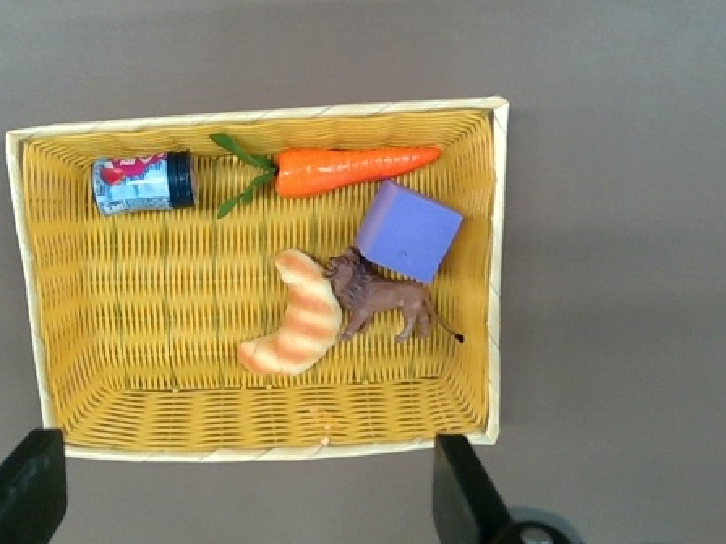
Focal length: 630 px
After a pan to centre the yellow basket at 143,298 that stops halfway, on which side of centre does the yellow basket at 143,298 remain, left or right?
A: left
B: right
A
To spot the yellow basket at 143,298 near the beginning of an edge-to-edge sweep of the photo, should the sweep begin at the right or left edge?
A: left
B: right
A
